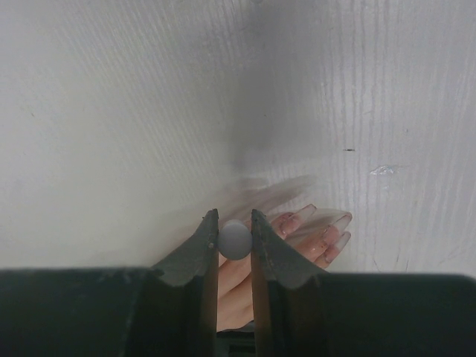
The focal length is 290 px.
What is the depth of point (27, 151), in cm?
18.8
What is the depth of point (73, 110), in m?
0.16
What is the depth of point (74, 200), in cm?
21.1
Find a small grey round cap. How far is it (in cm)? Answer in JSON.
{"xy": [235, 239], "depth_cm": 12.4}
